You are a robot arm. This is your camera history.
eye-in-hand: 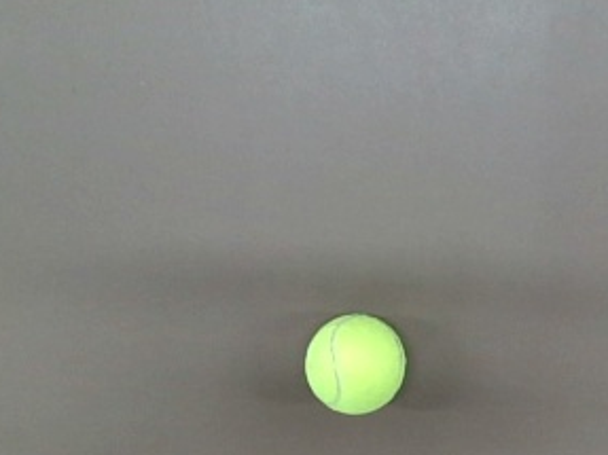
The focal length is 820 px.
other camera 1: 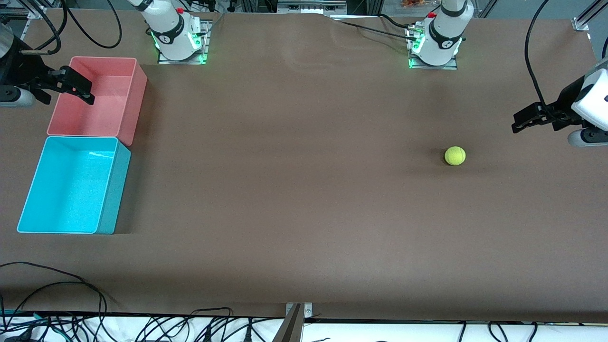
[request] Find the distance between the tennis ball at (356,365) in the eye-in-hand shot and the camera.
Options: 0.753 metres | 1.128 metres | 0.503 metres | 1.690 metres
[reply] 0.503 metres
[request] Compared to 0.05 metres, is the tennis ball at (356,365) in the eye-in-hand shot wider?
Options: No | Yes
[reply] Yes
